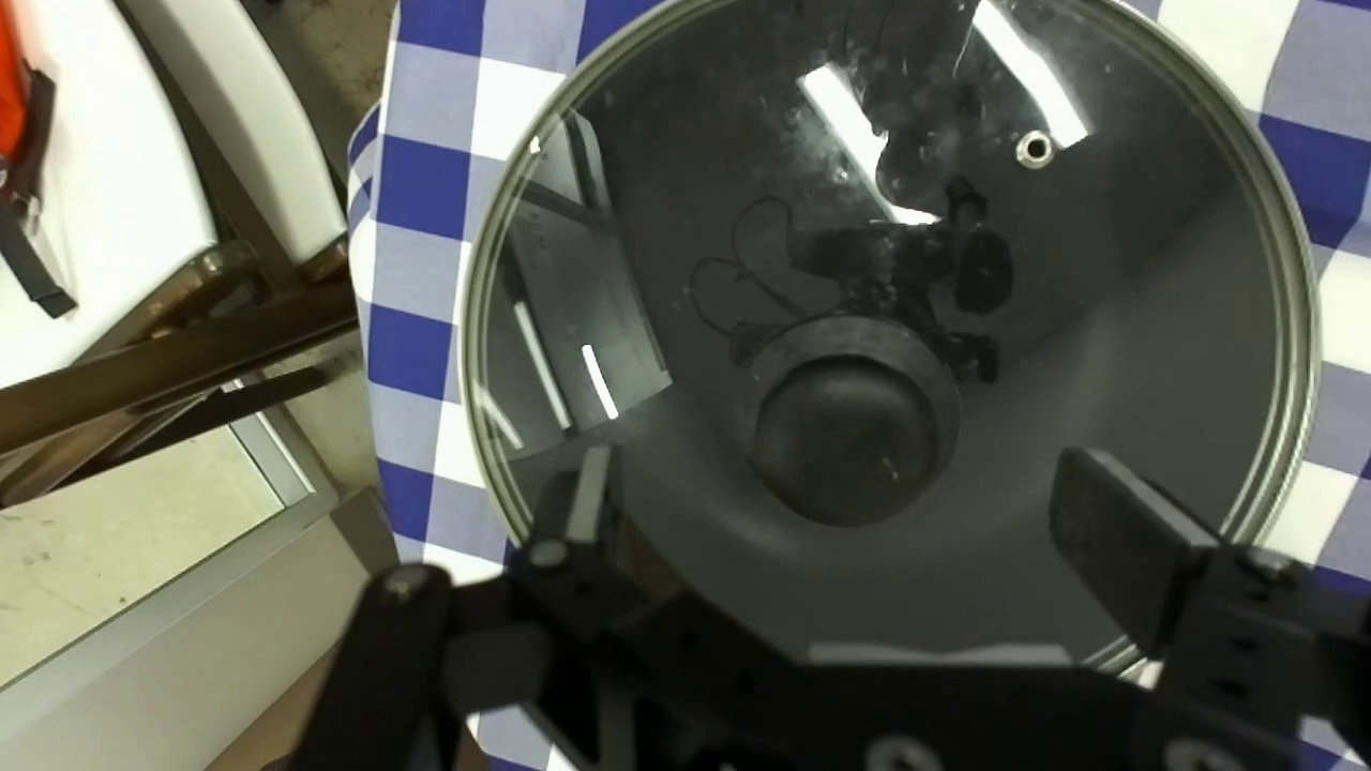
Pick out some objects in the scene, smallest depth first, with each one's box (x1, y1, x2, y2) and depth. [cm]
- glass pot lid: [463, 0, 1316, 667], 22.7 cm
- blue checkered tablecloth: [349, 0, 1371, 771], 35.0 cm
- white chair: [0, 0, 356, 505], 57.3 cm

